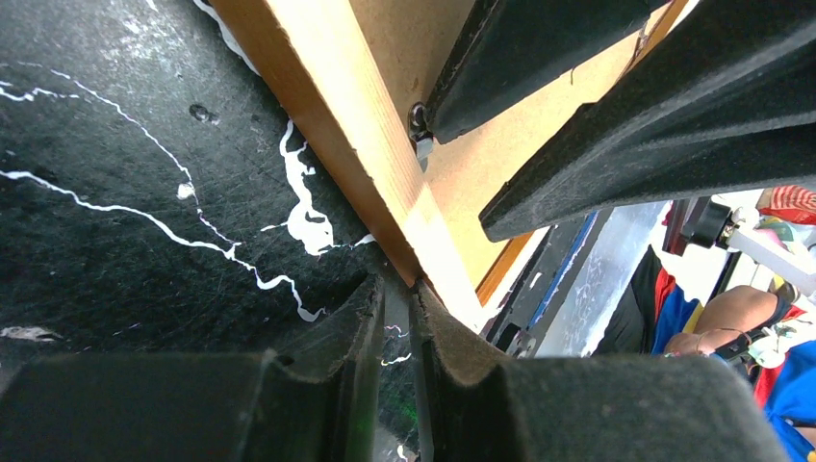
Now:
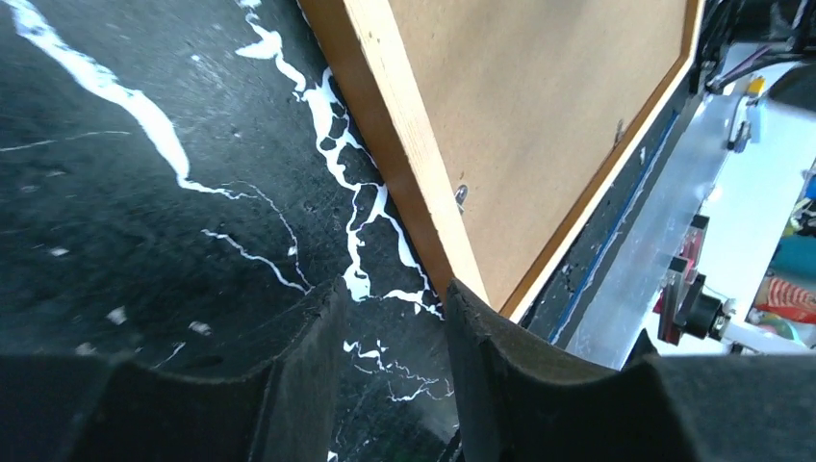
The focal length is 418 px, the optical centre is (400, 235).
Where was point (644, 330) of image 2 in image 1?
[650, 246]
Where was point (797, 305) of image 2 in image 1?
[799, 207]
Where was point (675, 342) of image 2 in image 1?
[679, 253]
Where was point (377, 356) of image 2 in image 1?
hidden
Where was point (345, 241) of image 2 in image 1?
[286, 170]
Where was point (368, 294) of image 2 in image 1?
[331, 242]
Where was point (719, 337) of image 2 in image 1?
[726, 245]
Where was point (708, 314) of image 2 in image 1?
[717, 223]
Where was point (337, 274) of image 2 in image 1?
[281, 221]
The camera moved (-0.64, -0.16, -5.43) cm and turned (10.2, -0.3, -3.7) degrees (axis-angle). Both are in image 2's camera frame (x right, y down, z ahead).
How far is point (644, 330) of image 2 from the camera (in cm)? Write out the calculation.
Match in image 1: (650, 246)
Lens distortion: small
Without the rotation = (650, 246) rotated by (-10.2, 0.3, 3.7) degrees = (655, 339)
Parallax in x = 655 - 644 = 11 px
Pixels from centre = 655 - 400 = 255 px
Depth = (focal length × move right - pixels from centre × move ahead) / parallax = (418 × (-0.64) - 255 × (-5.43)) / 11 = (-267.52 - (-1384.65)) / 11 = 1117.13 / 11 = 101.6 cm
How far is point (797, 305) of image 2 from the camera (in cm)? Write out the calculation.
Match in image 1: (799, 207)
Lens distortion: small
Without the rotation = (799, 207) rotated by (-10.2, 0.3, 3.7) degrees = (806, 308)
Parallax in x = 806 - 797 = 9 px, too small to triangulate
Depth by eye ≈ 203.5 cm
